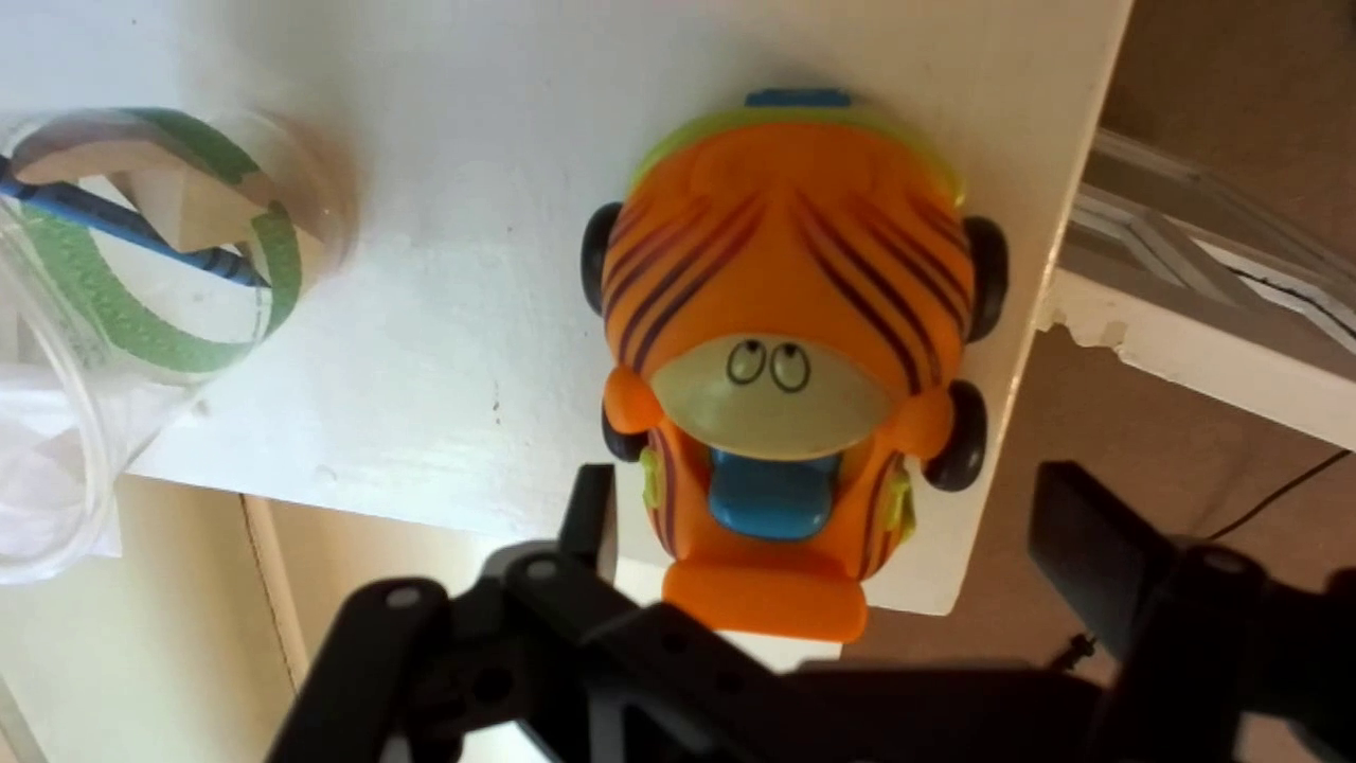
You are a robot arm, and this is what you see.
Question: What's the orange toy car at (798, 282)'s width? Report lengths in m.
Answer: 0.071

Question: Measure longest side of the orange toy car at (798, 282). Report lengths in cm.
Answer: 12.0

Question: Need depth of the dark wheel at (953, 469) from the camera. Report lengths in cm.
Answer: 19.2

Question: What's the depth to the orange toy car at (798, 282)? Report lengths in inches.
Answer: 5.7

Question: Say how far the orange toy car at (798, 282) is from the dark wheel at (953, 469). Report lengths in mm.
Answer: 76

